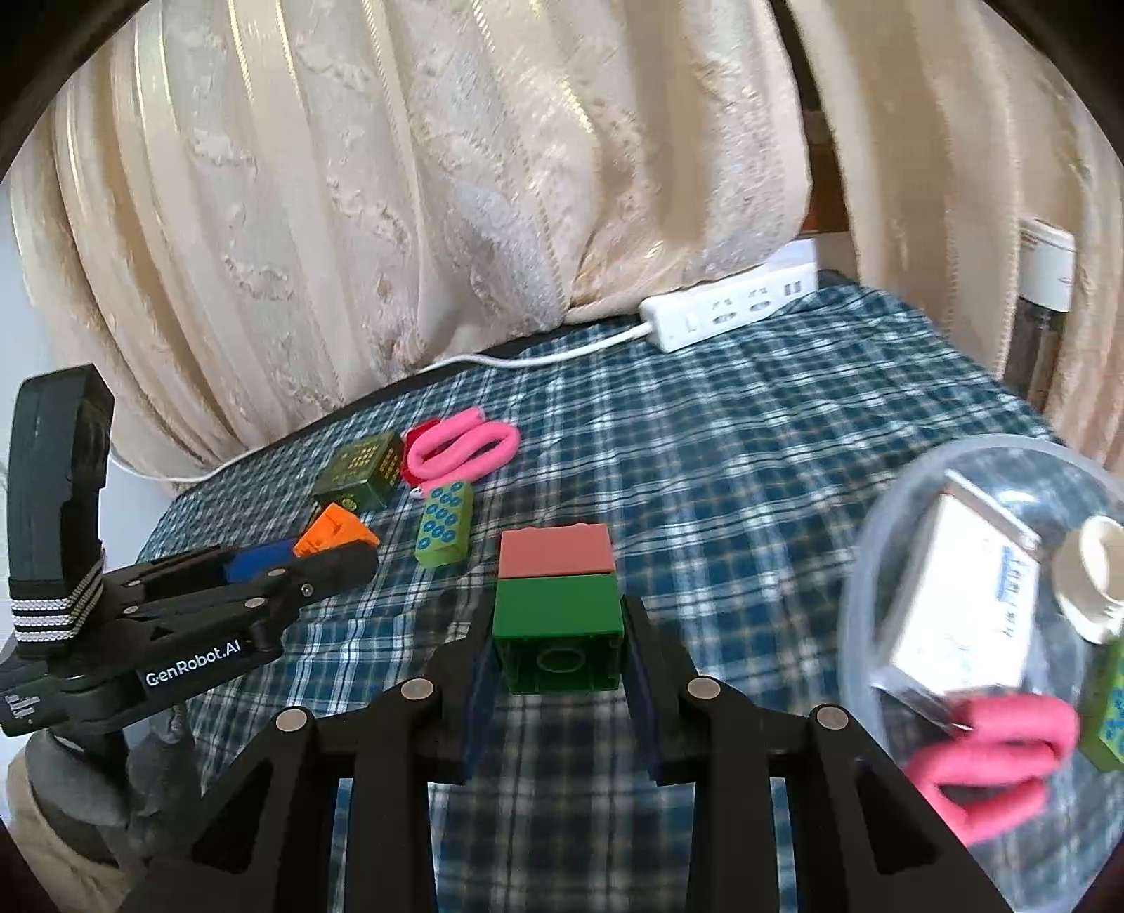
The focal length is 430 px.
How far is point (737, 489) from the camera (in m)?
0.217
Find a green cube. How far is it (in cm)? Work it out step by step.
Position in the image: (556, 629)
Endpoints: (493, 638), (623, 631)
Apparent size = sqrt((623 - 493)^2 + (638 - 631)^2) = 130 px
Physical size: about 3.1 cm
Distance from the camera = focal length * physical size / apparent size = 430 * 3.1 / 130 = 10.3 cm
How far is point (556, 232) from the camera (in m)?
0.342
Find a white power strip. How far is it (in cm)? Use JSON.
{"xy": [693, 315], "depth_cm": 33.7}
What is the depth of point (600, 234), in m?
0.378
